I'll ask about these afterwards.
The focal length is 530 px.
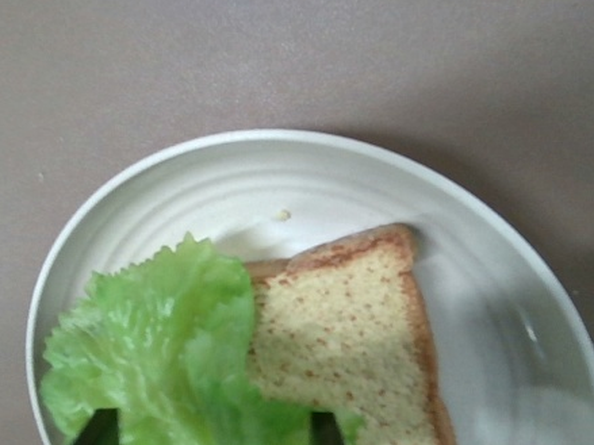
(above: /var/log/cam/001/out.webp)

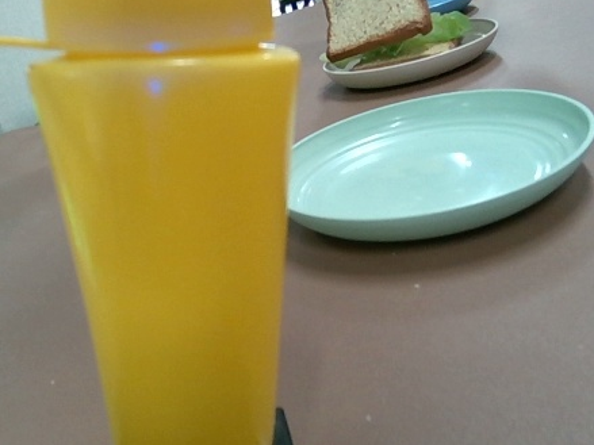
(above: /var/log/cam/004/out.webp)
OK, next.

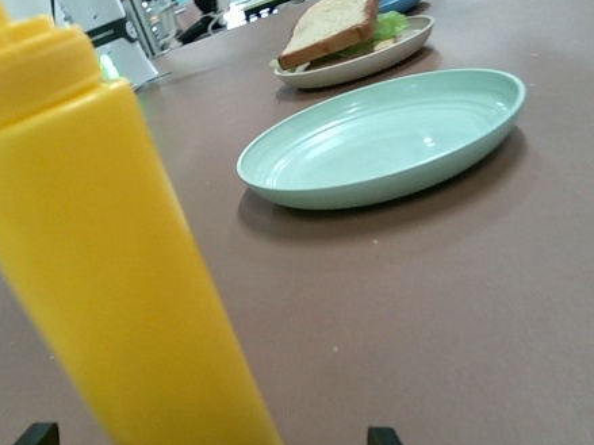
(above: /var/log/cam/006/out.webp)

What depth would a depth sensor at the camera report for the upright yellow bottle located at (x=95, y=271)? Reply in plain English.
I'd say 4.2 inches.
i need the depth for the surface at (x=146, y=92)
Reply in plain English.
Its depth is about 41.2 inches.
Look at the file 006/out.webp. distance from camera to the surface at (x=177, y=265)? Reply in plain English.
I'd estimate 4.8 inches.
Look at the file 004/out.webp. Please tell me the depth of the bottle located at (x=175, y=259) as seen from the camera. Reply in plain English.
About 2.9 inches.
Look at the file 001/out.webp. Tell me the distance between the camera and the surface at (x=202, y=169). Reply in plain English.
It's about 6.9 inches away.
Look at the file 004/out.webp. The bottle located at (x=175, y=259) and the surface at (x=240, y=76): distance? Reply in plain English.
Best guess: 1.1 inches.
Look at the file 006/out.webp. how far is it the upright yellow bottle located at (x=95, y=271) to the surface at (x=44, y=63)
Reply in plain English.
Approximately 1.7 inches.
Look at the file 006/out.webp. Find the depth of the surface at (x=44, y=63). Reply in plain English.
The depth is 3.8 inches.
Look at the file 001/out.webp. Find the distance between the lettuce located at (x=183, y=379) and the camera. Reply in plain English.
About 6.4 inches.
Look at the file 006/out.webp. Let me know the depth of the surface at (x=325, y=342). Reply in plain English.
Roughly 8.8 inches.
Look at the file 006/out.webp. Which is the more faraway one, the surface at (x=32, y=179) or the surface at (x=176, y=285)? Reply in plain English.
The surface at (x=176, y=285).
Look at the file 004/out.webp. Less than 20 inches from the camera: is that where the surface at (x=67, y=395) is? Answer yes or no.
yes
